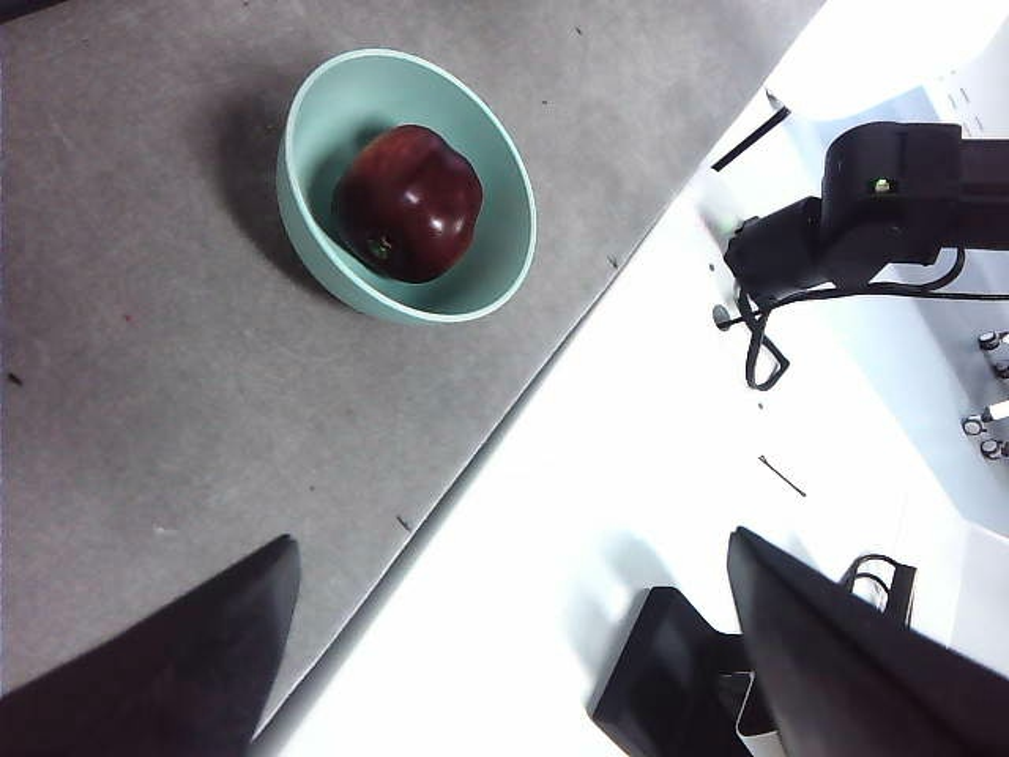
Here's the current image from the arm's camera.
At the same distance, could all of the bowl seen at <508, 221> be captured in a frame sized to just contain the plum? No
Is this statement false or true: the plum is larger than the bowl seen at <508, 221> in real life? False
